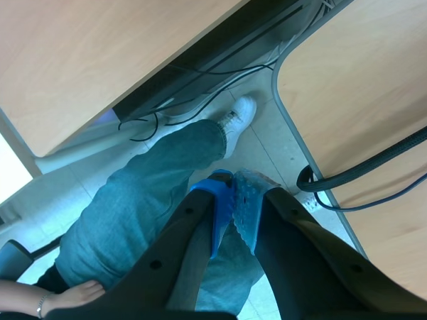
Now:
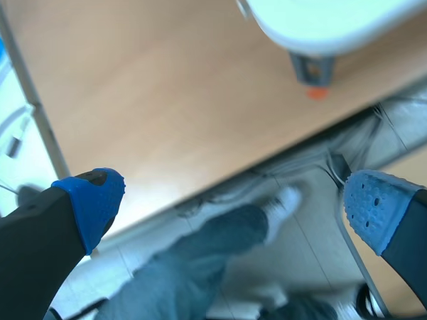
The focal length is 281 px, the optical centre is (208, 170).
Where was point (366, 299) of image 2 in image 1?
[310, 178]
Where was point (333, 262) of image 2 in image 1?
[290, 167]
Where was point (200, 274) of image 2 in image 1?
[160, 189]
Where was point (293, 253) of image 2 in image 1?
[253, 164]
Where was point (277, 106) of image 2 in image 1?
out of view
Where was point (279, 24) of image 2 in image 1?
out of view
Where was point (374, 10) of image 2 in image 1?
out of view
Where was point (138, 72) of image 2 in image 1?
out of view
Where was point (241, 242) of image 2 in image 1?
[199, 156]
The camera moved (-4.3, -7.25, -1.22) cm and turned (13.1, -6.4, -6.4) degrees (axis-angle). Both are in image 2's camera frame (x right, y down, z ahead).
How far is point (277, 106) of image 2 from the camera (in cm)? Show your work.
Same point in image 1: out of view, so can't triangulate
Depth by eye ~ 42.6 cm
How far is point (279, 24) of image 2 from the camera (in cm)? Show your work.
Same point in image 1: out of view, so can't triangulate
Depth by eye ~ 19.4 cm
